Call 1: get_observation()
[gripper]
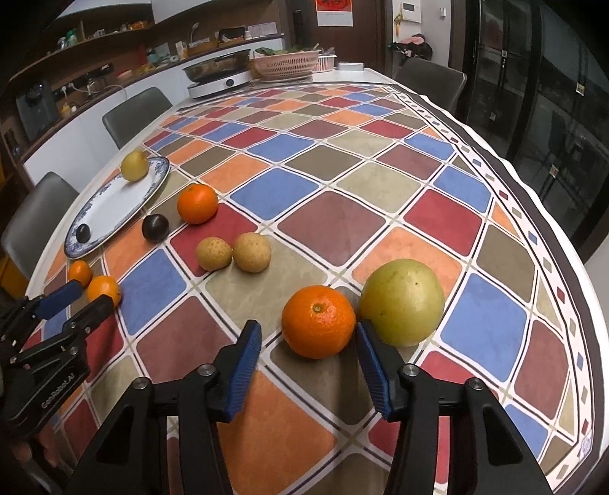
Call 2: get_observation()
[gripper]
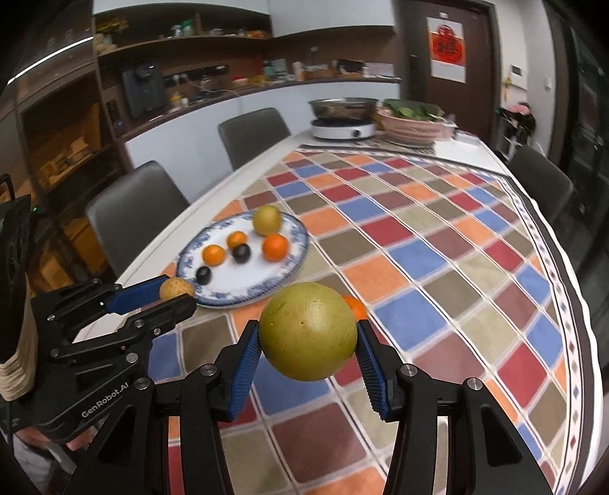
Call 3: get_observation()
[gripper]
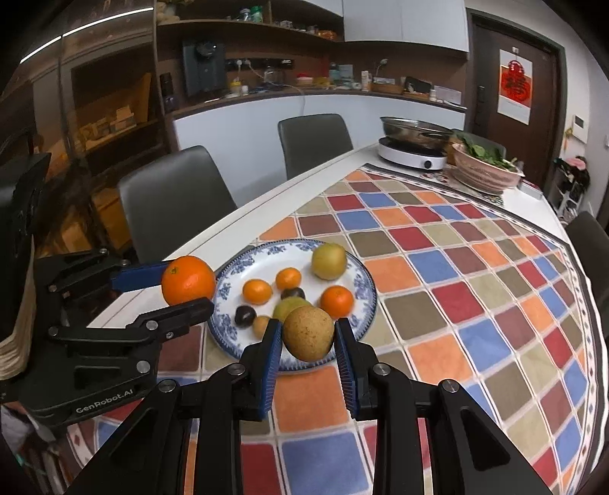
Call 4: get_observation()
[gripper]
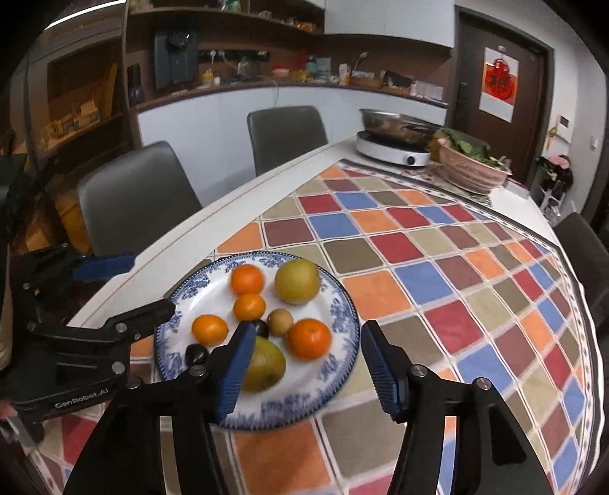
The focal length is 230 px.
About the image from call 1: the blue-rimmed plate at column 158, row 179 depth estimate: 25.5 cm
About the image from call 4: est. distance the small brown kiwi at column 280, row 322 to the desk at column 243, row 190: 35.0 cm
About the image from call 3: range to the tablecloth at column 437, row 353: 22.5 cm
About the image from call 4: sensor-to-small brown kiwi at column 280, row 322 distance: 21.6 cm
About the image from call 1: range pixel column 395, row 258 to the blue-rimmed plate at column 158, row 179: 30.1 cm
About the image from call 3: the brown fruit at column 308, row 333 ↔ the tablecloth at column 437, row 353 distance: 20.4 cm
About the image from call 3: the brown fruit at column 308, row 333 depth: 10.4 cm
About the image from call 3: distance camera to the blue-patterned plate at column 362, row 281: 30.3 cm
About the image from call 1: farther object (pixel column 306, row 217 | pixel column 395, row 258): pixel column 306, row 217
